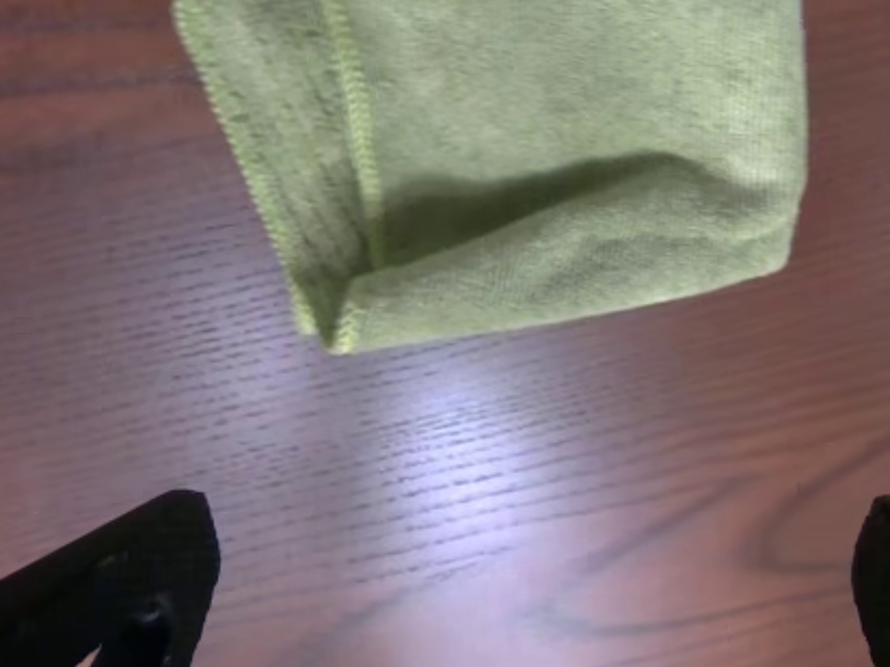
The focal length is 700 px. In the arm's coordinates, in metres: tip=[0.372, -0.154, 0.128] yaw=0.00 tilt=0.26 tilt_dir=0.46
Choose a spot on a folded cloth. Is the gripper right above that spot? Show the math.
Folded cloth: at (523, 87)
Spot straight below the gripper: (439, 285)
Error right in the picture ≈ 0.026 m
Error up in the picture ≈ 0.049 m
Picture right, in the arm's axes = (cos(yaw), sin(yaw)) = (cos(0.00), sin(0.00)) = (1.000, 0.000)
Picture up, in the arm's axes = (-sin(yaw), cos(yaw)) = (0.000, 1.000)
Move = error right × picture right + error up × picture up = 0.026 × (1.000, 0.000) + 0.049 × (0.000, 1.000) = (0.026, 0.049) m
Goal = tip + move = (0.372, -0.154) + (0.026, 0.049) = (0.398, -0.105) m
Length of the move = √(0.026² + 0.049²) = 0.055 m
Lined up (within 0.02 m)? 0.055 ≥ 0.02, so no
